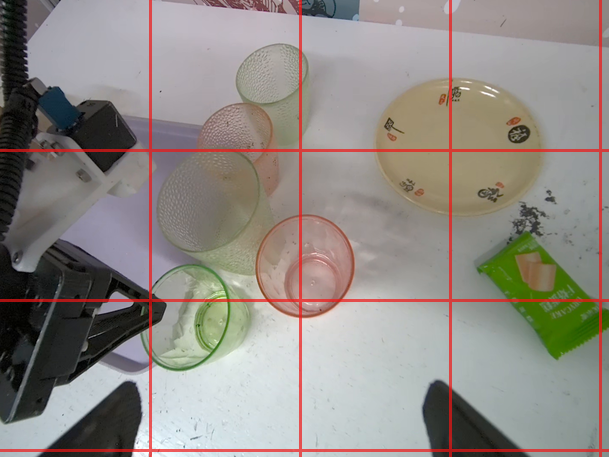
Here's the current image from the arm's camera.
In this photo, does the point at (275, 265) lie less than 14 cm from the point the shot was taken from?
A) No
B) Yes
A
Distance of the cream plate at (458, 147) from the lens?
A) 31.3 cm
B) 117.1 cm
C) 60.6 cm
A
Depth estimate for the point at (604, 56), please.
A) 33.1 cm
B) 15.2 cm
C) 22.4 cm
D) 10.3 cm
A
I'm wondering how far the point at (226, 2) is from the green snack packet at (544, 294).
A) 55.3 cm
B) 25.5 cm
A
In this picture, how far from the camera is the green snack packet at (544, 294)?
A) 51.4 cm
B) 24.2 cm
B
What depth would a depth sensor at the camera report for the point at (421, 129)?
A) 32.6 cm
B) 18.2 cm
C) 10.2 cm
A
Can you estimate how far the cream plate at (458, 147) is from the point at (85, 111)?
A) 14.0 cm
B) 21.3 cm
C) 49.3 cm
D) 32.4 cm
D
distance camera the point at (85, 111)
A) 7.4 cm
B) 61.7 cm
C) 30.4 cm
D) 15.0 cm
D
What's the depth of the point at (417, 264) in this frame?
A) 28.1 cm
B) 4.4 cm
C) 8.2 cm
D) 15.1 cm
A
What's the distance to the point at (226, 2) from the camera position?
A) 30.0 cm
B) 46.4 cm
B
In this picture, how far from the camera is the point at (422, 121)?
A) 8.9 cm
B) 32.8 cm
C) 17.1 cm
B
